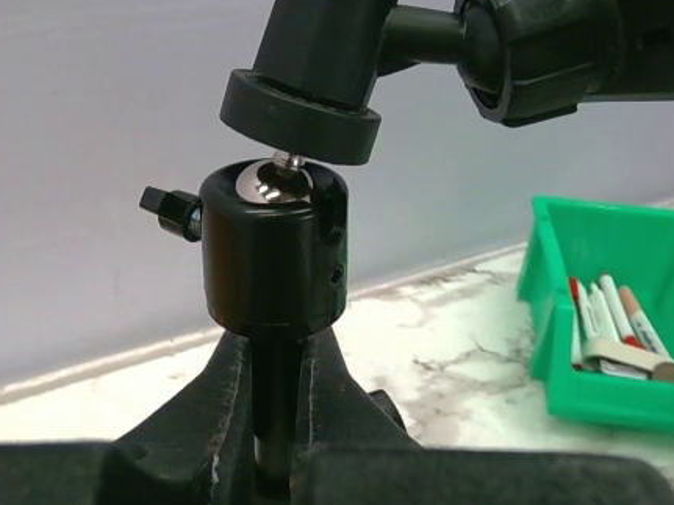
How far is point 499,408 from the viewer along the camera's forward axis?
413 mm

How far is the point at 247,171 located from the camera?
0.104 meters

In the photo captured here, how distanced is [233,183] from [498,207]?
0.476 meters

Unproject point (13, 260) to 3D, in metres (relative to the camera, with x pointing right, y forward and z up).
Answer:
(-0.197, 0.363, -0.005)

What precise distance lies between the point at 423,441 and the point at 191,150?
23.3 centimetres

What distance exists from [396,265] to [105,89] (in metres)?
0.281

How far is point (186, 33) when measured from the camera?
339 mm

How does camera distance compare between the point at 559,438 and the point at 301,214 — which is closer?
the point at 301,214

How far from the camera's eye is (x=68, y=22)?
1.010 ft

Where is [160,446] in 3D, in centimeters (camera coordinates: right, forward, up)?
(-2.2, 7.5, -2.4)

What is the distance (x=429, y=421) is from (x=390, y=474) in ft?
1.267

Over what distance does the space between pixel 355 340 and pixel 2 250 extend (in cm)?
24.6

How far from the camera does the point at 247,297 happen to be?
105mm

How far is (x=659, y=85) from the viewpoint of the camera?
98mm

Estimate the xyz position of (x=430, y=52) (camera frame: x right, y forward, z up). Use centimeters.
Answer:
(1.5, 9.9, 3.2)

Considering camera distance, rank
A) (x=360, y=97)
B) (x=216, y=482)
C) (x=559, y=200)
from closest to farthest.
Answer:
(x=216, y=482), (x=360, y=97), (x=559, y=200)

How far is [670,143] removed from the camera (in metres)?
0.628

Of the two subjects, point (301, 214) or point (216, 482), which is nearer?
point (216, 482)

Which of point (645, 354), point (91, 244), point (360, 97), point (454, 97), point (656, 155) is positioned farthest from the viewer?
point (656, 155)

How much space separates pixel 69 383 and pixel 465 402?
0.269 metres

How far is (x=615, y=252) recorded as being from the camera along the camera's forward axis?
503mm

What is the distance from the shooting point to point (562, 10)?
0.094 meters

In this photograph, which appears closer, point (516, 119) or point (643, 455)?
point (516, 119)
